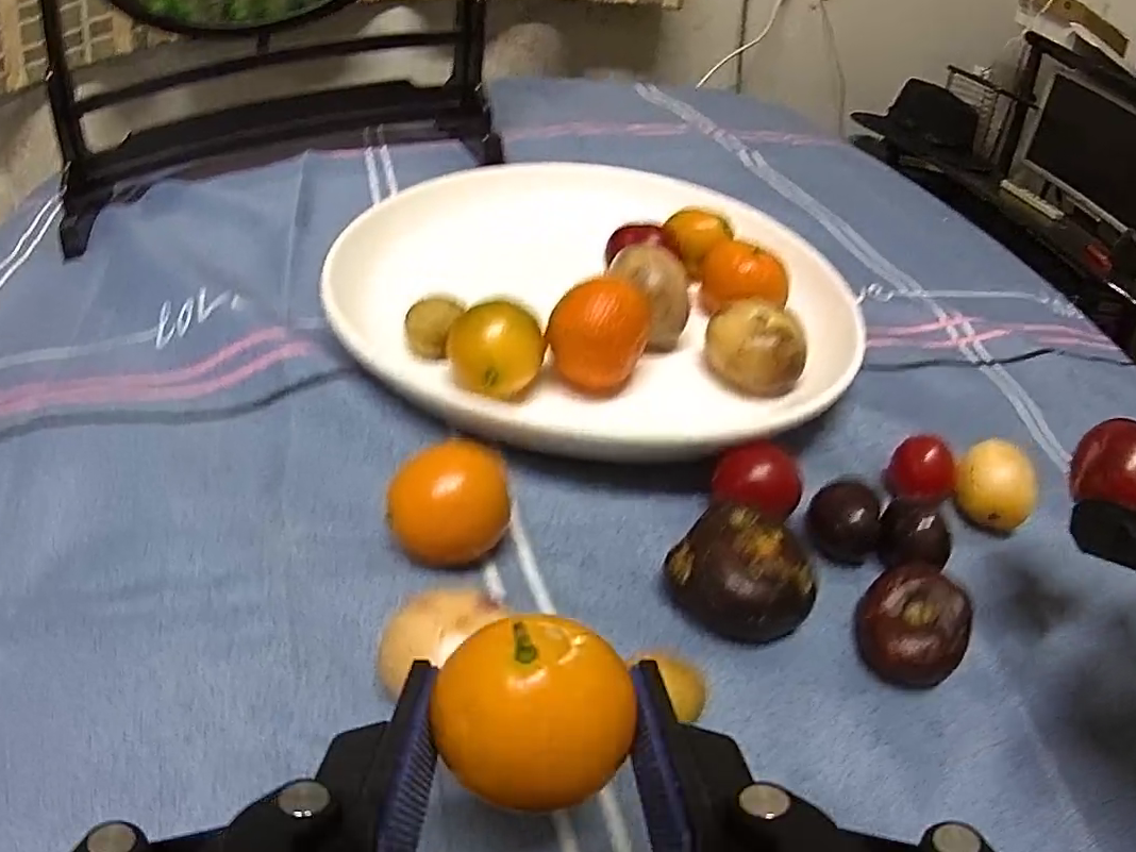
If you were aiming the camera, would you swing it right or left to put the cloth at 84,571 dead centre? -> left
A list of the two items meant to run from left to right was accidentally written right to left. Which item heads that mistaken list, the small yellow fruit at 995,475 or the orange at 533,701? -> the small yellow fruit
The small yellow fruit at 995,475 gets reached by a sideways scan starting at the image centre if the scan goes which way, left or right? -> right
